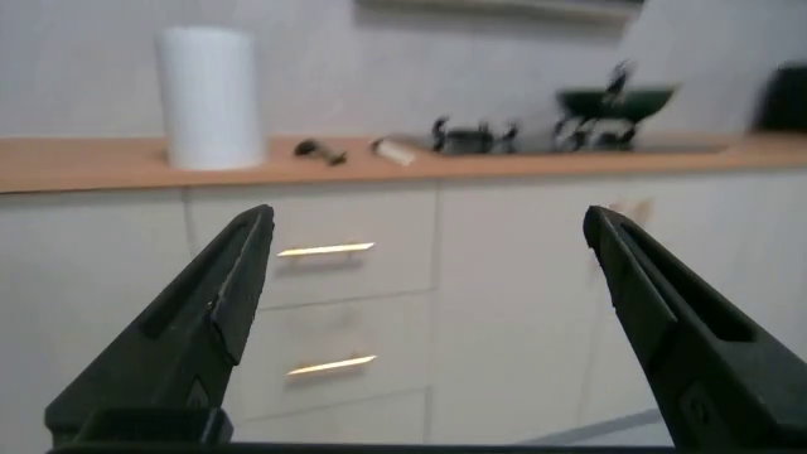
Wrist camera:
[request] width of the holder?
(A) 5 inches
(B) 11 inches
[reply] A
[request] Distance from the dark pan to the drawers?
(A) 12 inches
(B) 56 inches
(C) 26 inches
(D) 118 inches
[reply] C
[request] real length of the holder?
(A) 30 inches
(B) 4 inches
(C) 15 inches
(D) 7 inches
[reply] D
